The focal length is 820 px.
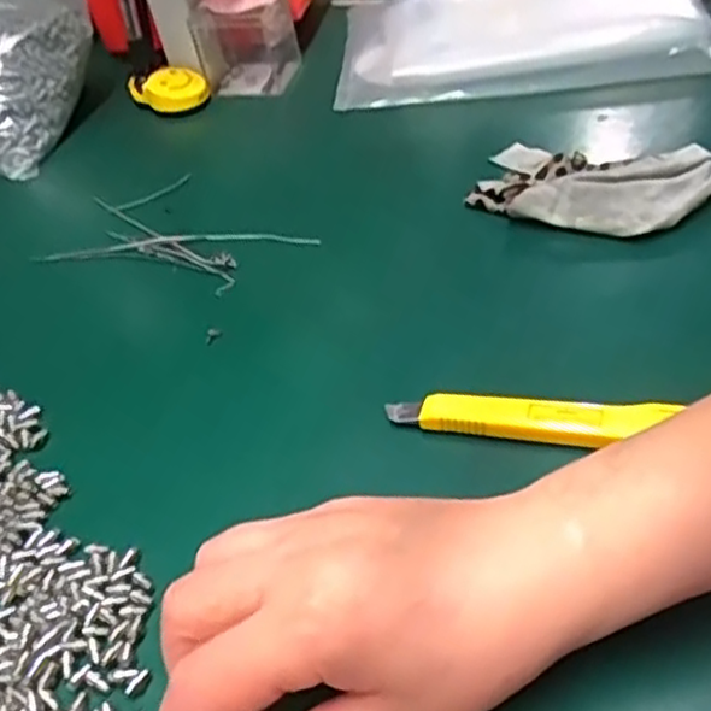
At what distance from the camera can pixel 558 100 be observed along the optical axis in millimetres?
551

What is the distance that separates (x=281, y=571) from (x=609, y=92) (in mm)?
444

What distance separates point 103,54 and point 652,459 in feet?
1.978

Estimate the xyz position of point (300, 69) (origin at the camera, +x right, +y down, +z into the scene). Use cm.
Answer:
(-4.0, -21.9, 67.1)

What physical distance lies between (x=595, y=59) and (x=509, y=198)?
18.3 cm

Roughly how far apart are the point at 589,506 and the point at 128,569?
0.598 ft

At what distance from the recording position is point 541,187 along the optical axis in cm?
44.3

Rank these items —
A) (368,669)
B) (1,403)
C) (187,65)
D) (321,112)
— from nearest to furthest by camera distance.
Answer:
(368,669), (1,403), (321,112), (187,65)

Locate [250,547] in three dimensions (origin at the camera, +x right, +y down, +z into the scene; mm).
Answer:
(-32, 59, 250)

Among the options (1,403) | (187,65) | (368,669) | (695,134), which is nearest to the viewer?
(368,669)

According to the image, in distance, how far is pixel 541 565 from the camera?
0.227 m

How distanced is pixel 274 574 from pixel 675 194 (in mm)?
314

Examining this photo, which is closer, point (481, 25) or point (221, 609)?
point (221, 609)

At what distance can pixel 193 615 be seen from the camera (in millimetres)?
236

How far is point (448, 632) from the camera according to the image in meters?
0.218

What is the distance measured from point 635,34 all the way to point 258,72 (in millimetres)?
272

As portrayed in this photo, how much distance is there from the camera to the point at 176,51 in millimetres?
644

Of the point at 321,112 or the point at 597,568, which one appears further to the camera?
the point at 321,112

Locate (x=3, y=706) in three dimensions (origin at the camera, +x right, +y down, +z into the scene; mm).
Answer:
(-119, 120, 283)

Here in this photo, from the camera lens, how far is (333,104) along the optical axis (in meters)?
0.588

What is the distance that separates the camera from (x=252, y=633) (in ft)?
0.721

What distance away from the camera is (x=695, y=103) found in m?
0.521

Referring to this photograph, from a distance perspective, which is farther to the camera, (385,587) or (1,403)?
(1,403)
